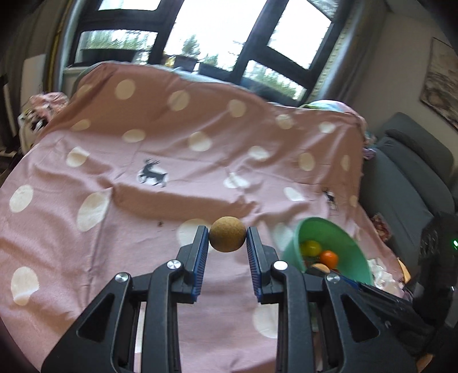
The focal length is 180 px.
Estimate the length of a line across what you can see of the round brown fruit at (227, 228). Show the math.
Actual size ~ 2.5 cm
Opposite edges: (227, 216), (227, 252)
Size in the image = 252 - 216 = 36 px
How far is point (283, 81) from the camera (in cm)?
122.0
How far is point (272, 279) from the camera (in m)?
0.07
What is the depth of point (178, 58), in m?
0.95
